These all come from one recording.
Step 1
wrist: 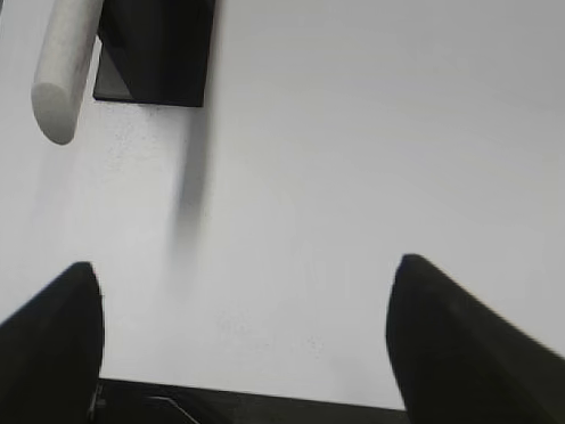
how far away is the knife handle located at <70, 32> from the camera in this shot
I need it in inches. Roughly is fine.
9 in
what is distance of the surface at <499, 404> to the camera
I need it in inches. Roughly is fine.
3 in
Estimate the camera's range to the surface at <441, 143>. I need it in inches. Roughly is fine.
15 in
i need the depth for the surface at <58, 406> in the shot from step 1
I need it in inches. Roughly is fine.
4 in
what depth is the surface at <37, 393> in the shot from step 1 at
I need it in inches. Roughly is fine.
3 in
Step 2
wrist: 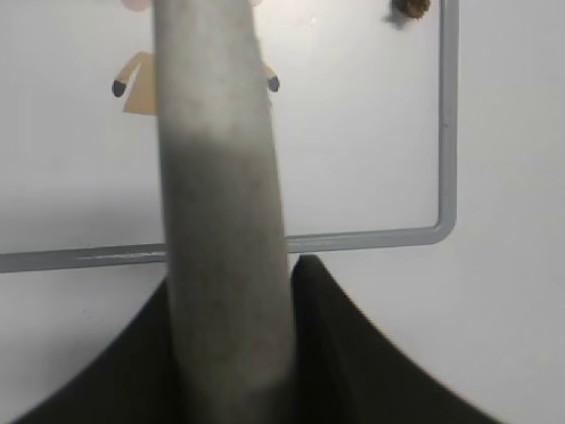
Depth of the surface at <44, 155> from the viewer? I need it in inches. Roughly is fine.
9 in
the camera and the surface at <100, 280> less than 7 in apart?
no
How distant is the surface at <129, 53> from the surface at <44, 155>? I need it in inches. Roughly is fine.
2 in
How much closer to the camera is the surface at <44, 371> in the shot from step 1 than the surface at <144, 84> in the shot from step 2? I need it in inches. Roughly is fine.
5 in
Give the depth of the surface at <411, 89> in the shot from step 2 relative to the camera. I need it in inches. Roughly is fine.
9 in
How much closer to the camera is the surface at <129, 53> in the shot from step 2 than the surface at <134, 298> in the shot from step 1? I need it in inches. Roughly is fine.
5 in
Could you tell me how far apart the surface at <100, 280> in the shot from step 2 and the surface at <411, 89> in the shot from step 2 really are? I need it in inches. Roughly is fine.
6 in
